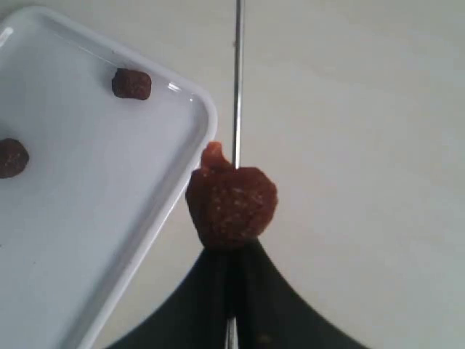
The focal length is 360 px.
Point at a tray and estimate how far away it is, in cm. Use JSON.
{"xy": [91, 201], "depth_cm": 24.4}
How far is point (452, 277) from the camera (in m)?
0.210
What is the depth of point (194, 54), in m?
0.259
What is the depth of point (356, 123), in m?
0.235
